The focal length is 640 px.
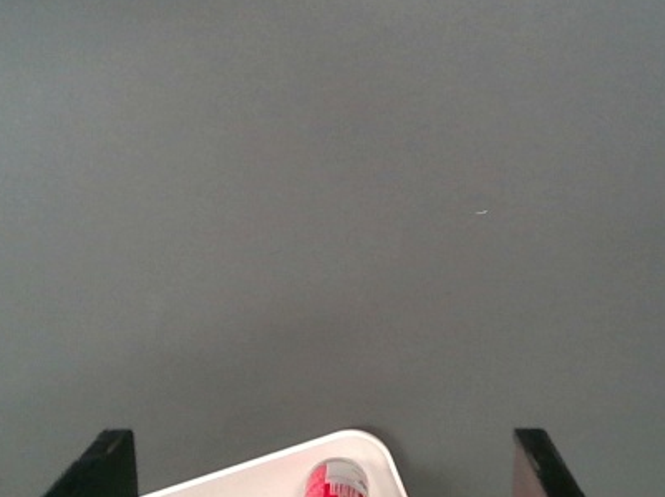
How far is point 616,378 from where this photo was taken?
51.2 cm

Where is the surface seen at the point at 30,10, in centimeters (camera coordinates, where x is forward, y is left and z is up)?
(46.6, 22.1, 17.5)

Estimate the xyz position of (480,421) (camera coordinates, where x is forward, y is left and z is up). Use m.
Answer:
(0.524, -0.121, -0.141)

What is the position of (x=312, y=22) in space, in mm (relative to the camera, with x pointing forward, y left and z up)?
(461, 14, 166)

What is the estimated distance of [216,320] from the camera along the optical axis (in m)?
0.51

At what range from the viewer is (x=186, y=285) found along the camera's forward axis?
19.99 inches

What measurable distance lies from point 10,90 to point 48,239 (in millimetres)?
116

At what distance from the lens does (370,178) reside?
484 millimetres

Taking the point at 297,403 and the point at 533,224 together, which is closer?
the point at 533,224

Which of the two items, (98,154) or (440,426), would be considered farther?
(440,426)

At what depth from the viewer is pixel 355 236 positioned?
0.49 meters

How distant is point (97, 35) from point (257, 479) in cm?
37.3

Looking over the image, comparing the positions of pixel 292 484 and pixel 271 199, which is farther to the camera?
pixel 292 484

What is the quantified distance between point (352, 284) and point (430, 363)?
91mm

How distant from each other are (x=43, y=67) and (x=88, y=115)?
0.05 metres

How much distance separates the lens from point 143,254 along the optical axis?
0.50 m

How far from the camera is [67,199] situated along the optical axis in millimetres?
496

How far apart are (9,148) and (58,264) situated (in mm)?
96

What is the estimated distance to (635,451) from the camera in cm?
52.5

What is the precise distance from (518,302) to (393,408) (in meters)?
0.13

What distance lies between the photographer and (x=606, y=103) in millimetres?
466
